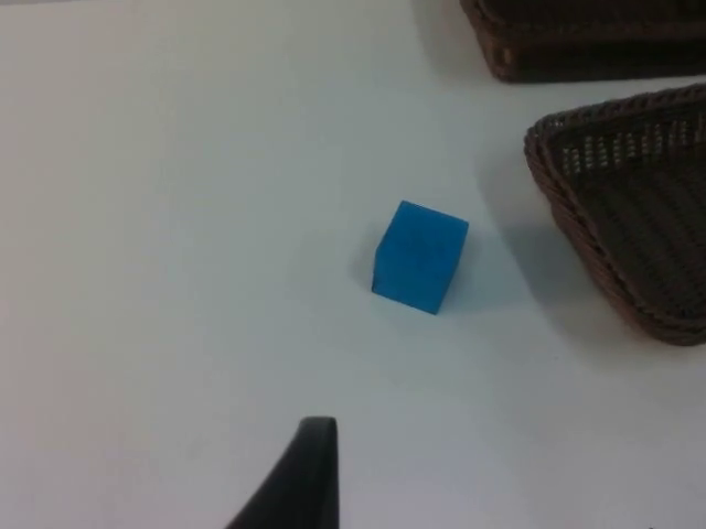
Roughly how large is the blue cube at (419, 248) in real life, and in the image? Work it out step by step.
True span ≈ 6.6 cm
Endpoints: (400, 302), (433, 211)
Apparent span = √((433 - 400)² + (302 - 211)²) = 97 px
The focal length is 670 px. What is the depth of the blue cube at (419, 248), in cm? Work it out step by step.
Distance from the camera = focal length × true span / apparent span = 670 × 6.6 / 97 = 45.6 cm
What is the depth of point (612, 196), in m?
0.511
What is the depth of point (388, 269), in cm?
44.0
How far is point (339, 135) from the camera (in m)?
0.564
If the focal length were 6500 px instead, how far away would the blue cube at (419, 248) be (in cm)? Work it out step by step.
Distance from the camera = focal length × true span / apparent span = 6500 × 6.6 / 97 = 442.3 cm
